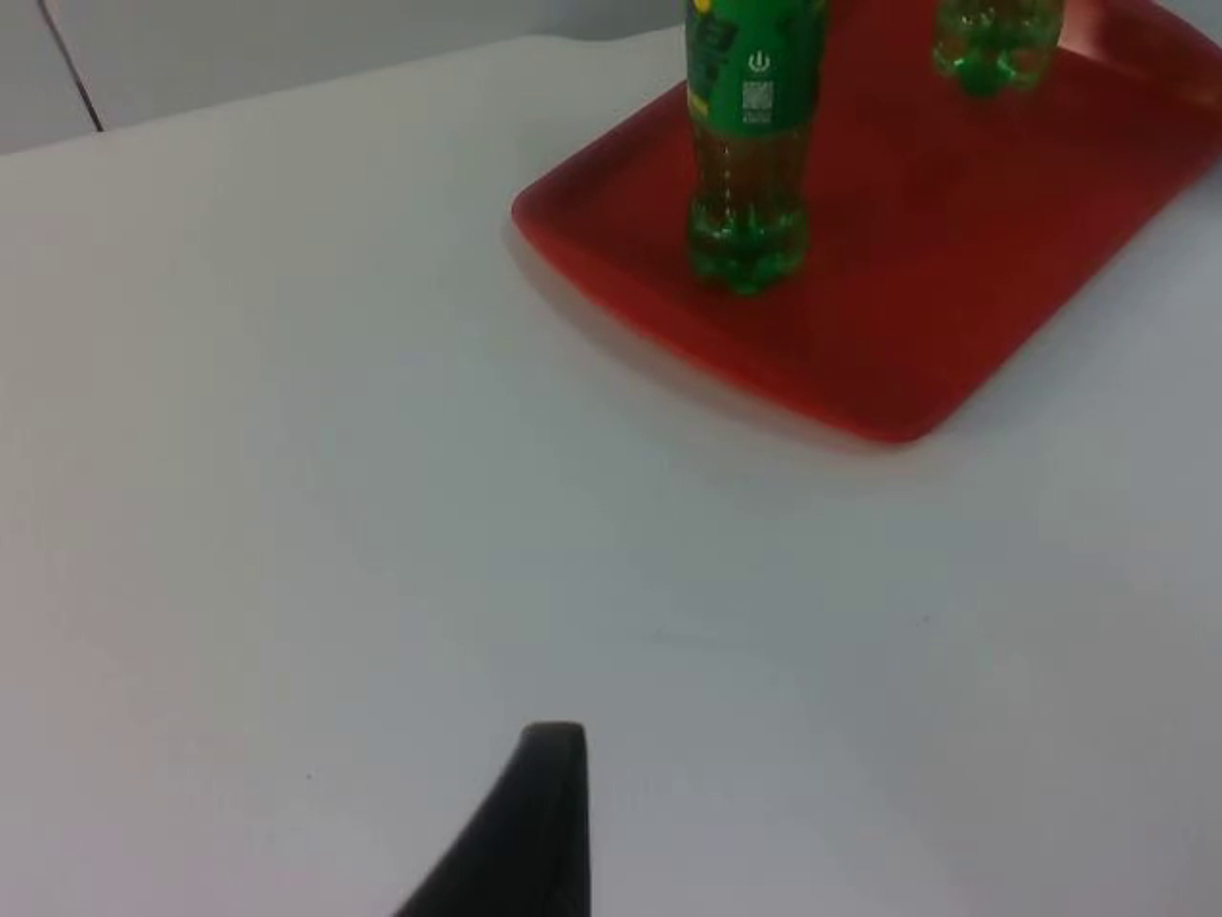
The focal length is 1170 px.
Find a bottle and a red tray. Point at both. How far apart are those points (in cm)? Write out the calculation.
Bottle: pixel (753, 48), depth ≈ 46.7 cm
Red tray: pixel (965, 214), depth ≈ 60.7 cm
Gap in the image plane ≈ 13.0 cm
Depth gap = 60.7 - 46.7 = 14.0 cm
Total distance = sqrt(gap in the image plane^2 + depth gap^2) = sqrt(13.0^2 + 14.0^2) = 19.1 cm
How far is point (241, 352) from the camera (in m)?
0.575
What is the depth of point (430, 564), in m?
0.488
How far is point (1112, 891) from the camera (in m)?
0.389
